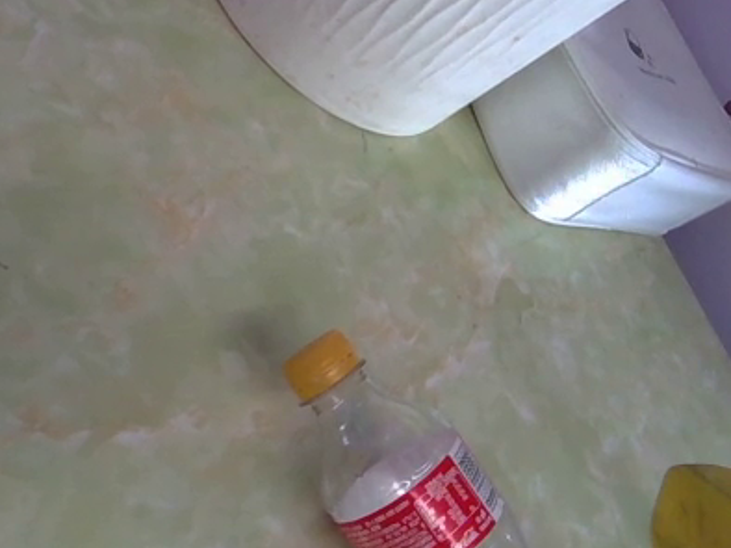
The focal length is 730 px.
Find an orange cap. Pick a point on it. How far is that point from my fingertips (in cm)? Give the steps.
Where the fingertips would meet: pixel (290, 454), depth ≈ 9.5 cm
Orange cap: pixel (329, 357), depth ≈ 29.1 cm
Forward = object depth − fingertip depth = 29.1 − 9.5 = 19.6 cm
Right of the fingertips ≈ 1.8 cm
Down from the fingertips ≈ 2.3 cm
Total distance = √(forward² + right² + down²) = √(19.6² + 1.8² + 2.3²) = 19.8 cm
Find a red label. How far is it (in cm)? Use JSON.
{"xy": [412, 541], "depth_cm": 26.5}
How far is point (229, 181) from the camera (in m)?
0.365
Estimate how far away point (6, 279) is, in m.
0.270
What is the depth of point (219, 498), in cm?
27.9
